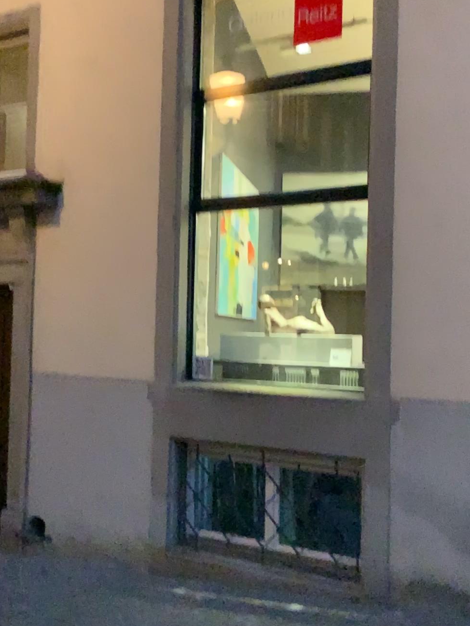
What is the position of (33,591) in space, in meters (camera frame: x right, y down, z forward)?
(-1.30, 1.80, 4.91)

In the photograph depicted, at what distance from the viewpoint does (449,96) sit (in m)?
4.69

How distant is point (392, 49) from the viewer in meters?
4.80

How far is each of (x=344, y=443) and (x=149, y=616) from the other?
1.61 metres

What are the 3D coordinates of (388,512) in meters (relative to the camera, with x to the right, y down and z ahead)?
(0.94, 1.23, 4.81)

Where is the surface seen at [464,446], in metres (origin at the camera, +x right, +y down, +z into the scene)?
(1.34, 0.78, 4.57)

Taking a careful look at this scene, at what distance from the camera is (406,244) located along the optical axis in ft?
15.8

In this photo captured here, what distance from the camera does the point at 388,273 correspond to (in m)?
4.85

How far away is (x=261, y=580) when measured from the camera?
198 inches

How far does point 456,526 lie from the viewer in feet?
15.0

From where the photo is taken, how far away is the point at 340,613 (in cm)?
444

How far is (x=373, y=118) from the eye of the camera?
488 cm

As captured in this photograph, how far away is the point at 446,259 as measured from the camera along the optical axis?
4.66 m
